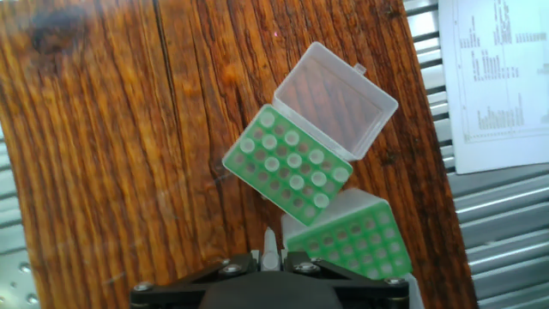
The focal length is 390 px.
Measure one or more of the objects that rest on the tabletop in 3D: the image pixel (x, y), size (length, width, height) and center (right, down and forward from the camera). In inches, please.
- green tube rack box: [325, 115]; [7.4, 5.4, 5.8]; [1.7, -1.2, 19.4] in

